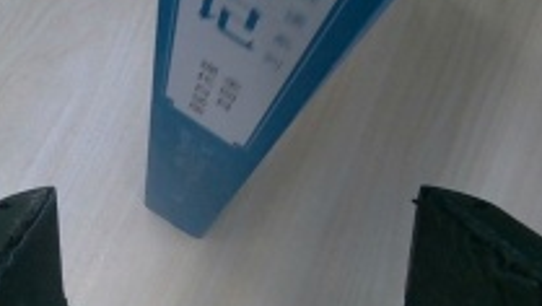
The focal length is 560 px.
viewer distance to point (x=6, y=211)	8.5 cm.
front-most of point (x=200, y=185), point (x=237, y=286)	Point (x=200, y=185).
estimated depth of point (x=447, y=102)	27.7 cm.
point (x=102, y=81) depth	24.0 cm.
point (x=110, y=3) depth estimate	25.2 cm.
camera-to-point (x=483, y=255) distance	8.4 cm.
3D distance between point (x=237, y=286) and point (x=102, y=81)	10.6 cm.
